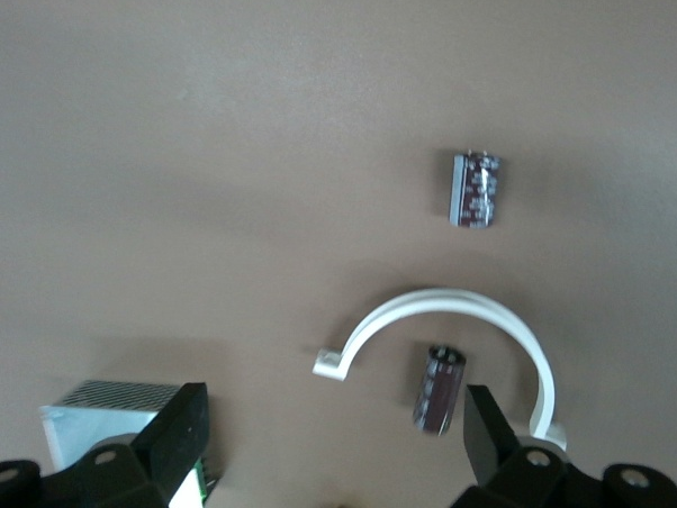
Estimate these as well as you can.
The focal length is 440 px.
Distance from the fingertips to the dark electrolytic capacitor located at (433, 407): 0.185 metres.
